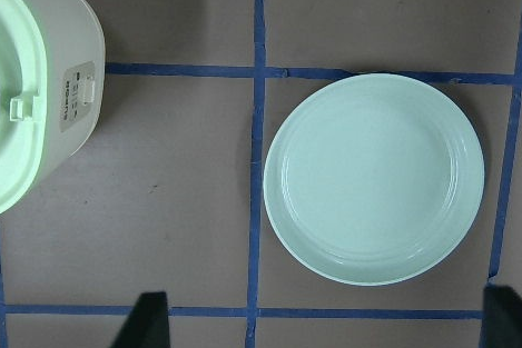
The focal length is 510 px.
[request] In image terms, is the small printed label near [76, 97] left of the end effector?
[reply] Yep.
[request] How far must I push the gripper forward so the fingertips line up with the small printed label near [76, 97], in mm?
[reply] Approx. 206 millimeters.
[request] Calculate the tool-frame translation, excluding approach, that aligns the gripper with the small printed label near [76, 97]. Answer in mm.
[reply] Left by 158 millimeters, up by 51 millimeters.
